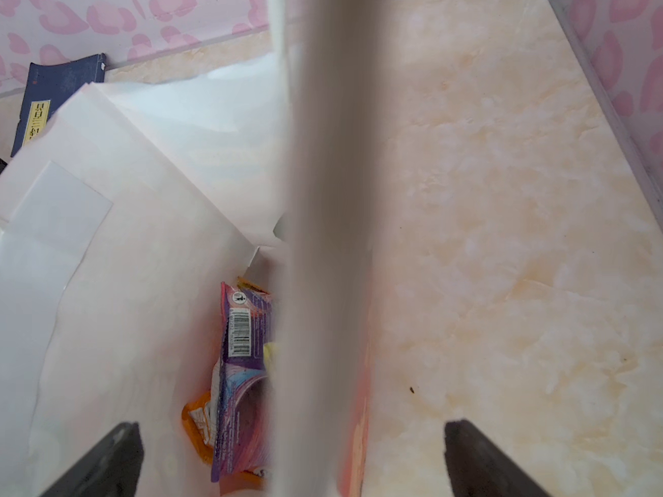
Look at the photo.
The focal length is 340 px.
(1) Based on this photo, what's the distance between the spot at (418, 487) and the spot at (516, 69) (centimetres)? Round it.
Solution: Around 45 cm.
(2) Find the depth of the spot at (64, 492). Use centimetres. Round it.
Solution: That's 6 cm.
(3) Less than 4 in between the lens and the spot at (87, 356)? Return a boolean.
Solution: false
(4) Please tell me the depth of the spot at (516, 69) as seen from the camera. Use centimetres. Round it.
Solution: I'd say 45 cm.
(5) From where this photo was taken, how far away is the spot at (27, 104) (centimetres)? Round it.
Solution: The camera is 50 cm from the spot at (27, 104).
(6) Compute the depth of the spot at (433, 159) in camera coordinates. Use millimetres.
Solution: The spot at (433, 159) sits about 415 mm away.
